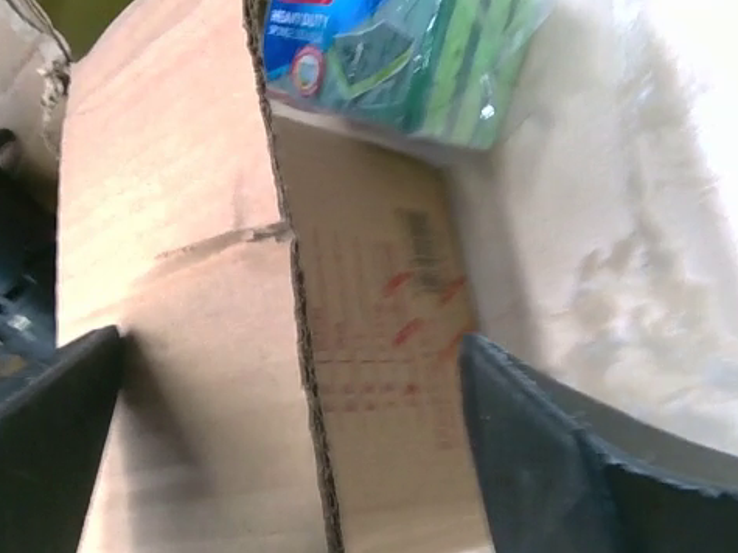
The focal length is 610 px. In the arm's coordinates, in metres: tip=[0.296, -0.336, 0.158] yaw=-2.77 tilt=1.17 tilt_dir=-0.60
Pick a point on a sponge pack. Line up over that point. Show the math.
Sponge pack: at (404, 41)
Going straight down, the gripper lands at: (597, 316)
Offset right in the image ~ -0.054 m
Offset up in the image ~ 0.114 m
Image right, in the arm's axes = (cos(yaw), sin(yaw)) = (cos(-2.77), sin(-2.77)) = (-0.932, -0.363)
Image up, in the arm's axes = (-sin(yaw), cos(yaw)) = (0.363, -0.932)
Move = offset right * image right + offset up * image up = -0.054 * (-0.932, -0.363) + 0.114 * (0.363, -0.932) = (0.092, -0.087) m
Target = tip + move = (0.296, -0.336) + (0.092, -0.087) = (0.388, -0.423) m
Distance to move = sqrt(0.092**2 + (-0.087)**2) = 0.127 m
Lined up to begin with (within 0.02 m)? 0.127 >= 0.02, so no
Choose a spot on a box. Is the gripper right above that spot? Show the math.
Box: at (274, 261)
Going straight down, the gripper lands at: (597, 316)
Offset right in the image ~ 0.019 m, after correcting for the viewing angle (in raw pixels, the point is left of the landing spot)
Offset up in the image ~ 0.021 m
Image right, in the arm's axes = (cos(yaw), sin(yaw)) = (cos(-2.77), sin(-2.77)) = (-0.932, -0.363)
Image up, in the arm's axes = (-sin(yaw), cos(yaw)) = (0.363, -0.932)
Move = offset right * image right + offset up * image up = 0.019 * (-0.932, -0.363) + 0.021 * (0.363, -0.932) = (-0.010, -0.026) m
Target = tip + move = (0.296, -0.336) + (-0.010, -0.026) = (0.286, -0.362) m
Distance to move = sqrt((-0.010)**2 + (-0.026)**2) = 0.028 m
Lined up (within 0.02 m)? 0.028 >= 0.02, so no
